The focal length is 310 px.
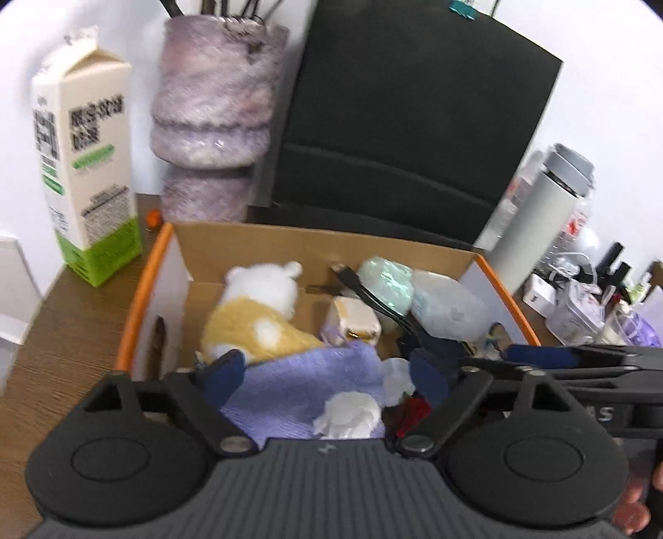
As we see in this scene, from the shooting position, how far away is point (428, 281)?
0.283m

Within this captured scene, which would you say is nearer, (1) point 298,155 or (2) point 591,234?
(1) point 298,155

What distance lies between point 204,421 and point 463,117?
32.2cm

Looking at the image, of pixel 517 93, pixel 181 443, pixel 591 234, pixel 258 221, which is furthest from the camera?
pixel 591 234

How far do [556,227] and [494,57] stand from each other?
21.7 cm

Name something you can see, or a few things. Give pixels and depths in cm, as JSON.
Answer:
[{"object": "plush bear", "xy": [257, 315], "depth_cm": 20.5}, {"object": "purple cloth", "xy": [298, 386], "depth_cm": 16.8}, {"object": "white crumpled tissue", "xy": [350, 415], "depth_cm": 16.0}, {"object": "vase", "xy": [211, 116], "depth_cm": 23.3}, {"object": "black paper bag", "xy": [414, 125], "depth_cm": 26.8}, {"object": "milk carton", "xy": [83, 166], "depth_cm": 17.4}]

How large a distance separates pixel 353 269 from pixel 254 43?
0.764 ft

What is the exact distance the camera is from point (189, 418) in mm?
66

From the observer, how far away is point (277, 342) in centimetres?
19.7

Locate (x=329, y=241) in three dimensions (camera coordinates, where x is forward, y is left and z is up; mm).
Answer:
(282, -1, 33)

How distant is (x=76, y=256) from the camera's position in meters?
0.222

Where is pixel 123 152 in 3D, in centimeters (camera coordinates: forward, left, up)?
(21.0, 17.7, 10.8)

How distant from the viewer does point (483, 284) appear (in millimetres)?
315

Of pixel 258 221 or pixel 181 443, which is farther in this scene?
pixel 258 221

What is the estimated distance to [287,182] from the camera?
0.299m

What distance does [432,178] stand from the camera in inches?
12.11

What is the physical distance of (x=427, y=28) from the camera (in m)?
0.205

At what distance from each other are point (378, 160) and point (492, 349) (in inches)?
8.43
